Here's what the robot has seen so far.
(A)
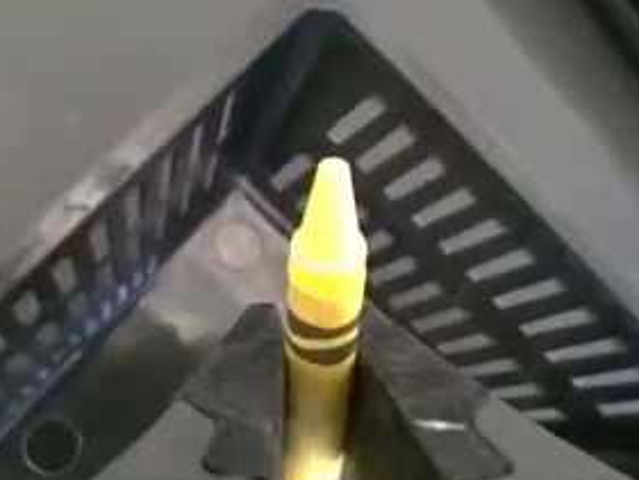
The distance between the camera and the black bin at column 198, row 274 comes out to 146mm.
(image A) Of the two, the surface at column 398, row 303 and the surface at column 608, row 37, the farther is the surface at column 608, row 37.
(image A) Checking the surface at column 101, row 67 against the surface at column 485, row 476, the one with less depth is the surface at column 485, row 476.
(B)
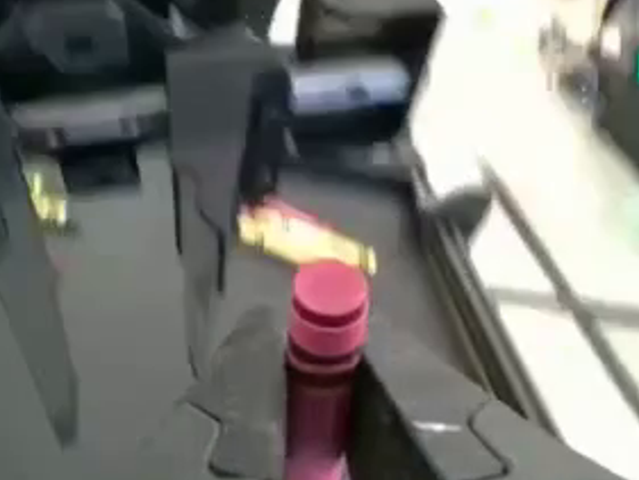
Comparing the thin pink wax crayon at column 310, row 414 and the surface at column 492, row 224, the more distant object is the surface at column 492, row 224.
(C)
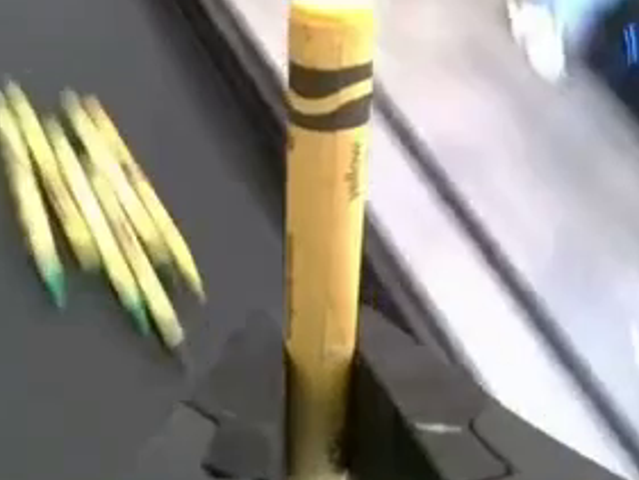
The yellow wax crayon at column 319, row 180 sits 82mm from the camera.
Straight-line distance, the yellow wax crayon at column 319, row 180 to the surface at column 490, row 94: 2281mm.
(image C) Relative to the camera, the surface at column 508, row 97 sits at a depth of 2308mm.
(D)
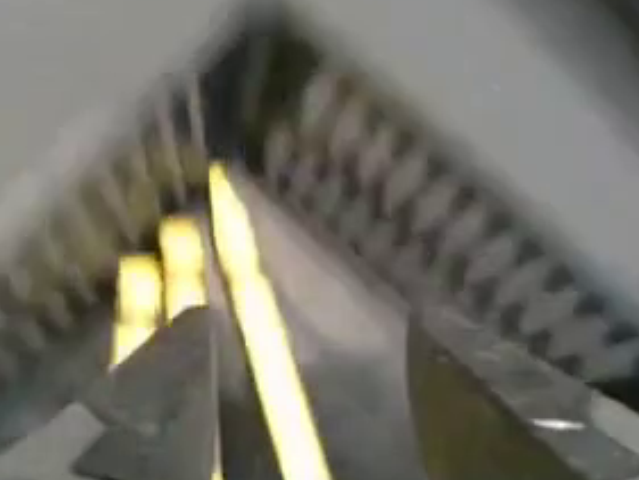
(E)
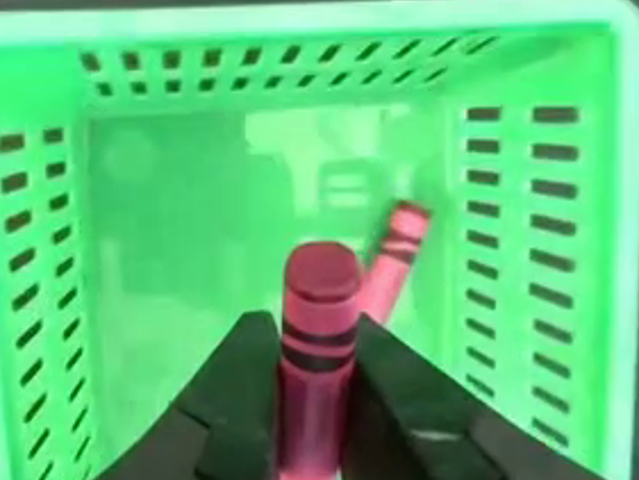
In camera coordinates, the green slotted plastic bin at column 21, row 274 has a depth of 124mm.
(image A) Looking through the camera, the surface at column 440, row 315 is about 148mm away.
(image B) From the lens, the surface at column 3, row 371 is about 359mm away.
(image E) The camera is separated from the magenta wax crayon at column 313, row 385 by 88mm.
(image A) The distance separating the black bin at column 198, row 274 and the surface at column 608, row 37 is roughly 124mm.
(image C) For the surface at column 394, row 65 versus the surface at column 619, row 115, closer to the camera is the surface at column 394, row 65.
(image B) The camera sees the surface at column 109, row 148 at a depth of 177mm.
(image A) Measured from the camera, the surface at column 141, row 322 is 141mm away.
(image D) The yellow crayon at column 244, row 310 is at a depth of 151mm.
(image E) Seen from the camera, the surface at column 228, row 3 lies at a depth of 167mm.
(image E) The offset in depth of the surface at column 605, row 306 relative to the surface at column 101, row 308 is -37mm.
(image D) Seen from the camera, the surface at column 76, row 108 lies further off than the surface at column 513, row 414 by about 86mm.
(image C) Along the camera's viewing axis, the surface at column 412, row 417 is 74mm out.
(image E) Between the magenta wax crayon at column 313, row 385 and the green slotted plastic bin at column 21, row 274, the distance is 64mm.
